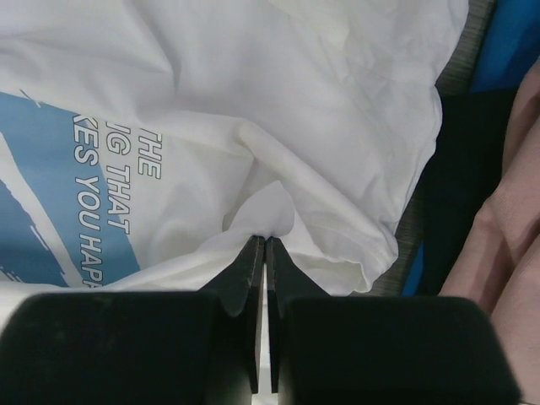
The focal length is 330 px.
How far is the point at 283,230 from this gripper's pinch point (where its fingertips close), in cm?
2.1

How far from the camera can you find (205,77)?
16.6 cm

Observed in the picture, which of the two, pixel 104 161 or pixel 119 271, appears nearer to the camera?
pixel 104 161

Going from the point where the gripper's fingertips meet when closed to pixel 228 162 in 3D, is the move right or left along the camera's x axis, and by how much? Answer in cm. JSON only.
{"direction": "left", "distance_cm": 2.1}

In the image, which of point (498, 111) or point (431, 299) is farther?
point (498, 111)

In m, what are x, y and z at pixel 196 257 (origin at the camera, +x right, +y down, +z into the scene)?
(-0.041, 0.030, 0.181)

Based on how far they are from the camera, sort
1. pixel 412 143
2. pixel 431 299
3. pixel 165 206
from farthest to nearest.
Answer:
pixel 165 206 > pixel 412 143 > pixel 431 299

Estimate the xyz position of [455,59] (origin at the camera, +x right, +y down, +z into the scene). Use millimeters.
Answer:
(97, -76, 173)

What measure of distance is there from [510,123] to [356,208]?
8.3 centimetres

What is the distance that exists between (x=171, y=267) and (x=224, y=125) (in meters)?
0.085

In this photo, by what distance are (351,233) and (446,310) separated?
0.162m

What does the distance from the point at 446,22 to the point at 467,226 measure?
0.326ft

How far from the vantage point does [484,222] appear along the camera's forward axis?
0.162 m

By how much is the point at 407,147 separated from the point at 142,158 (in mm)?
144

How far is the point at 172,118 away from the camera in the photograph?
0.554 feet

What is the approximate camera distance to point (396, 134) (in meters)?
0.173

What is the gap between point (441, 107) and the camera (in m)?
0.162

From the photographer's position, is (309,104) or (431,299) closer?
(431,299)

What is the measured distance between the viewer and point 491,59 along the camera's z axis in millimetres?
164

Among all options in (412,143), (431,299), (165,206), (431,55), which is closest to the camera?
(431,299)

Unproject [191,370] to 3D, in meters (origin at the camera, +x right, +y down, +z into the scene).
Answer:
(-0.008, 0.016, 0.031)

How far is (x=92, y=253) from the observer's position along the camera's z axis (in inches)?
8.08

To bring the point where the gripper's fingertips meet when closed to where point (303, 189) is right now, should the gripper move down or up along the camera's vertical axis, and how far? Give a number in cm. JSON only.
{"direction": "up", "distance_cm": 2.5}

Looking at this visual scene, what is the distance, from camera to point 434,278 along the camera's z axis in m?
0.183

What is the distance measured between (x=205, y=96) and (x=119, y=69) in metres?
0.042

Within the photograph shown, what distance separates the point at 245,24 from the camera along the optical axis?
0.158 m

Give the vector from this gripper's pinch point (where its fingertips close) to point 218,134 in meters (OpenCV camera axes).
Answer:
(-0.025, -0.054, 0.025)
